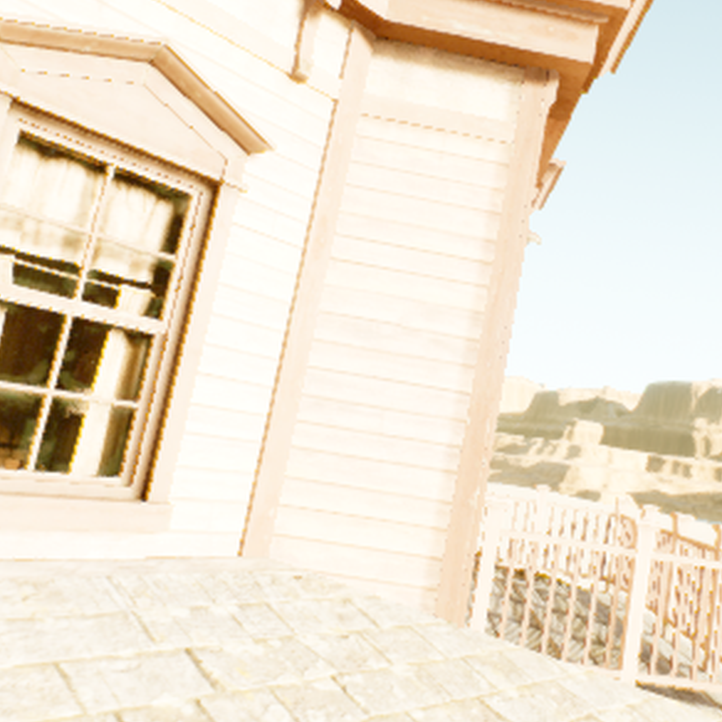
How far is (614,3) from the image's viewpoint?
4.52 meters

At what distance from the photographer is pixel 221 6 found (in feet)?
14.2

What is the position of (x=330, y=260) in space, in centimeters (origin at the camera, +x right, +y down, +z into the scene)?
(-14, -62, 487)

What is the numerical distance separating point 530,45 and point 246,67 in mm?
1703

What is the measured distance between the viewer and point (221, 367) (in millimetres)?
4487

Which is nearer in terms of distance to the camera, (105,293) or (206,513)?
(206,513)

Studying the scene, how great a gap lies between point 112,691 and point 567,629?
2.60m

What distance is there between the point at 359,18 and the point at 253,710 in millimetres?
3803

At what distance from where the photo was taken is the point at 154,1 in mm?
4118

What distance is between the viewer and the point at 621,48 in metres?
5.55

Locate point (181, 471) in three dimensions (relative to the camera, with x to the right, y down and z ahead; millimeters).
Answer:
(-866, 549, 4383)

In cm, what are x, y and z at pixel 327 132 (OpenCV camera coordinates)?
(-16, -139, 483)

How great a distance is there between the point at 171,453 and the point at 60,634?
1076 millimetres

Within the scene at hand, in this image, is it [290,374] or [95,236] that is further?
[290,374]

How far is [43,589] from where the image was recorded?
12.2ft

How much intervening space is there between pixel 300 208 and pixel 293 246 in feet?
0.74

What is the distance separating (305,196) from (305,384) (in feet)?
3.62

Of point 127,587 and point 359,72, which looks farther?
point 359,72

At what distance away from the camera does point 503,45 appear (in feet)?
15.5

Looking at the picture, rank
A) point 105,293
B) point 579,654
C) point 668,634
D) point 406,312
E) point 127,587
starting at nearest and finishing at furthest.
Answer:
point 127,587 < point 406,312 < point 579,654 < point 668,634 < point 105,293

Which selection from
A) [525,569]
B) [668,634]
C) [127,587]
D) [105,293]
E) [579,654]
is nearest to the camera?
[127,587]

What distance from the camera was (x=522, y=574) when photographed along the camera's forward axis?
351 inches

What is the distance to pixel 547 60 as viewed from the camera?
475 centimetres
